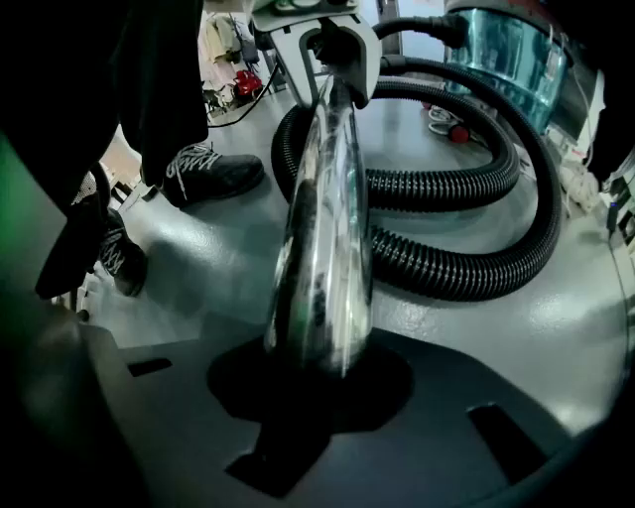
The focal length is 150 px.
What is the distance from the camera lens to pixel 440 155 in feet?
0.753

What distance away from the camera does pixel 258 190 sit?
255mm

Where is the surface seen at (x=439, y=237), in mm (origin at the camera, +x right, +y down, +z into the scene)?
(159, -15, 157)

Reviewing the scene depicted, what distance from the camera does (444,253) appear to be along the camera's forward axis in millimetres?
128

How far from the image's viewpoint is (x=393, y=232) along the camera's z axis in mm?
173

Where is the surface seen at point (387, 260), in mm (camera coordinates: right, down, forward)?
(73, 10, 136)

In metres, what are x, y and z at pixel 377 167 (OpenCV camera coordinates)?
(0.112, -0.140, 0.228)

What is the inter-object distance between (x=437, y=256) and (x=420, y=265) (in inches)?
0.93

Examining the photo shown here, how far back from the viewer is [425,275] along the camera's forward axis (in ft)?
0.404

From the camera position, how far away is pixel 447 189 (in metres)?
0.134

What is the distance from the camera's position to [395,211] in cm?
18.6

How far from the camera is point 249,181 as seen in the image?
0.798 ft

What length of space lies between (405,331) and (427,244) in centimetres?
10.5

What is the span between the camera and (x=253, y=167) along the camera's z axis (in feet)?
0.787
